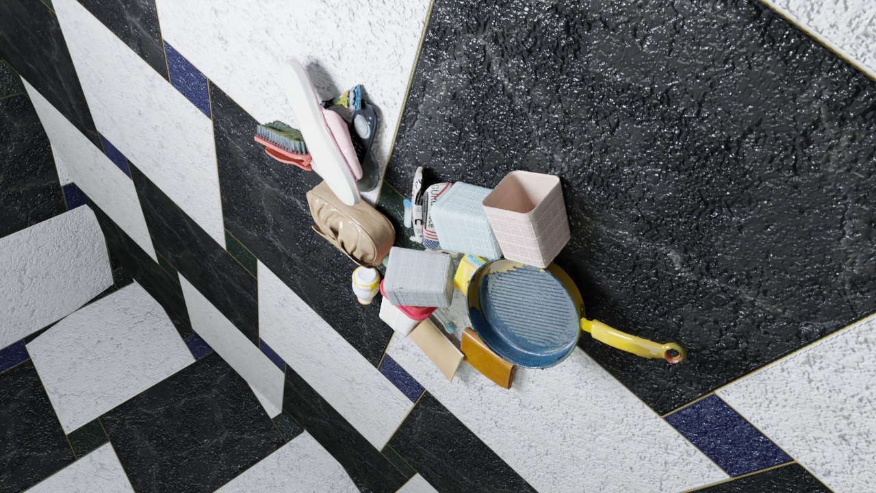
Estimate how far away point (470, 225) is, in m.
0.951
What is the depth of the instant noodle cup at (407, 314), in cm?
127.6
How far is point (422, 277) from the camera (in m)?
1.111
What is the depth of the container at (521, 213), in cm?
91.4
